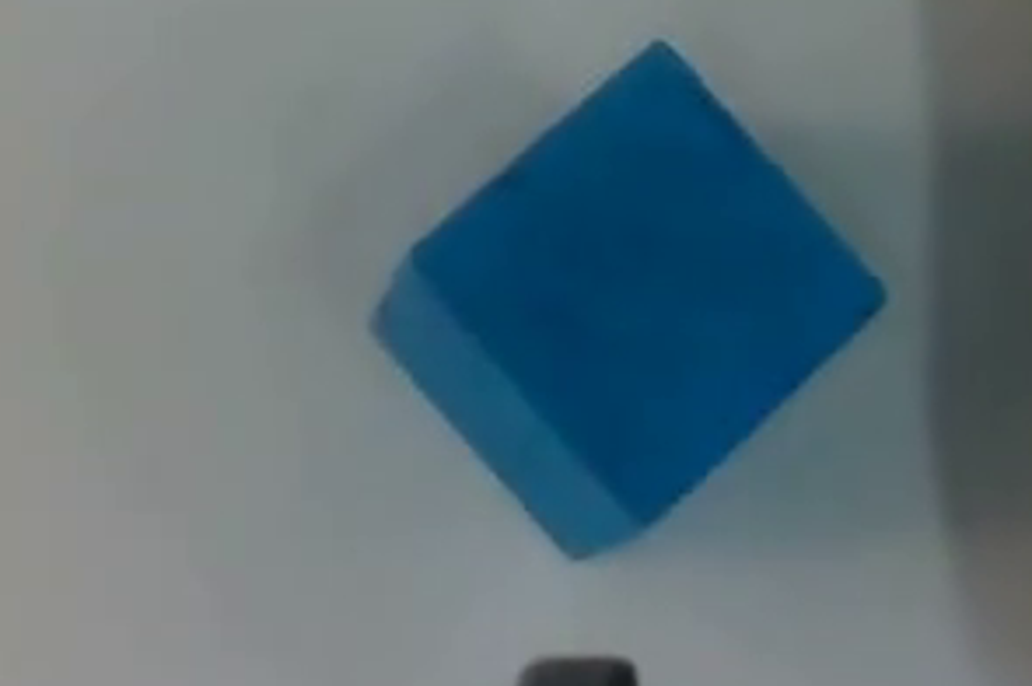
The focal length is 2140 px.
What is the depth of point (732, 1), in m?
0.360
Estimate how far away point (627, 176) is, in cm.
29.4
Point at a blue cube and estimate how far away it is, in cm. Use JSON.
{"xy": [634, 295], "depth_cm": 29.0}
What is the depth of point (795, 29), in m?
0.361
